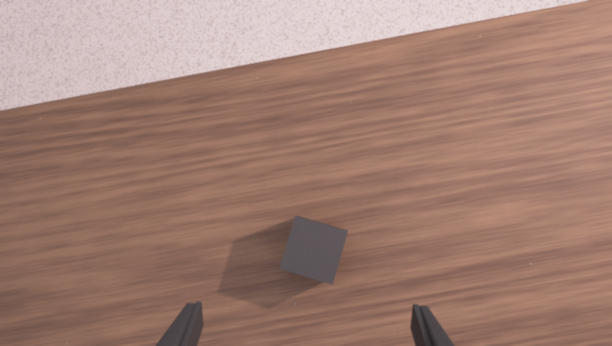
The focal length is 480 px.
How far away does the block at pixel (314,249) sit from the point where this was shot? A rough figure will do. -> 36 centimetres
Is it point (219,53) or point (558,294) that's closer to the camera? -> point (558,294)
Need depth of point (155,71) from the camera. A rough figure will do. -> 136 centimetres
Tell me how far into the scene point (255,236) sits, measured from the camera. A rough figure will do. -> 40 centimetres
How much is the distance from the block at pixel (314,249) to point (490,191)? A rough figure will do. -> 16 centimetres
